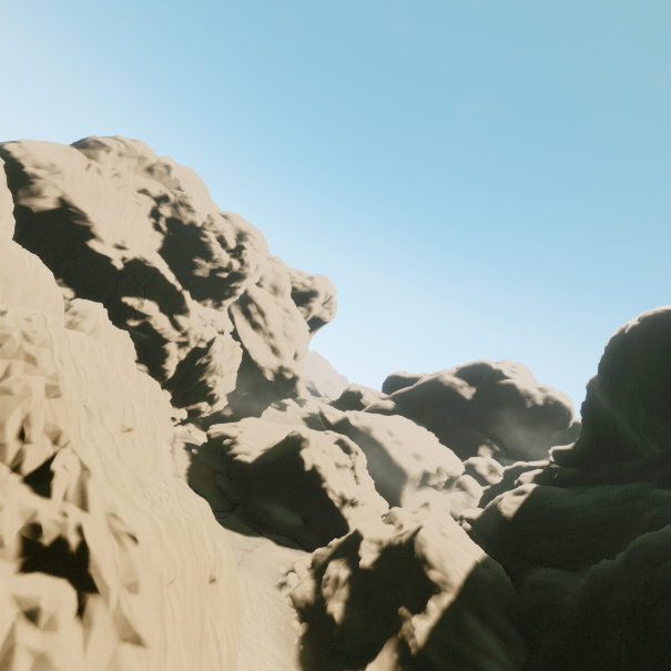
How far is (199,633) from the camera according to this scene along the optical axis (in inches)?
526

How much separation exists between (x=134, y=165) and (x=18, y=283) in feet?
132

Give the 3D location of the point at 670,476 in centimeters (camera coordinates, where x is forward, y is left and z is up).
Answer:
(3478, -3215, -1359)

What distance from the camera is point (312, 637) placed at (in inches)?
1066

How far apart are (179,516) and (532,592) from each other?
28244mm

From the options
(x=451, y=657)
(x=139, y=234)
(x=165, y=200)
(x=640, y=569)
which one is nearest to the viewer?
(x=640, y=569)

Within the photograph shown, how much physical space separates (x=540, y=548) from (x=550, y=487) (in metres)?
10.4

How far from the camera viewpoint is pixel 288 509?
4360 cm

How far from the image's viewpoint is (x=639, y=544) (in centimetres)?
2256

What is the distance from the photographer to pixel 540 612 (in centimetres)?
2631

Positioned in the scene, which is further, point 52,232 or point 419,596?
point 52,232

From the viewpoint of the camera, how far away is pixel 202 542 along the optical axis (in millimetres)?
15061

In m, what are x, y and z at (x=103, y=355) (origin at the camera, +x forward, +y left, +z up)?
(30.27, 20.14, -1.76)

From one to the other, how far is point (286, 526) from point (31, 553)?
34242mm

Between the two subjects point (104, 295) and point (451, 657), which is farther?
point (104, 295)

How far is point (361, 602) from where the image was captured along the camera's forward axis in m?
28.3

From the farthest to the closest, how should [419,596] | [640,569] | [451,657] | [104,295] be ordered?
1. [104,295]
2. [419,596]
3. [451,657]
4. [640,569]

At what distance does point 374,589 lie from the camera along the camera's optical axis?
28787mm

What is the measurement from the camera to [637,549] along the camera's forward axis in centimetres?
2227

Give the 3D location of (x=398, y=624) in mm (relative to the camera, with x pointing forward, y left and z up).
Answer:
(25426, -4482, -20824)

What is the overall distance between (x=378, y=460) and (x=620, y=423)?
1810 inches

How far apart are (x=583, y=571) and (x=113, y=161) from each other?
77.4m

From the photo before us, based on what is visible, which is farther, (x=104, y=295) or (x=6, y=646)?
(x=104, y=295)
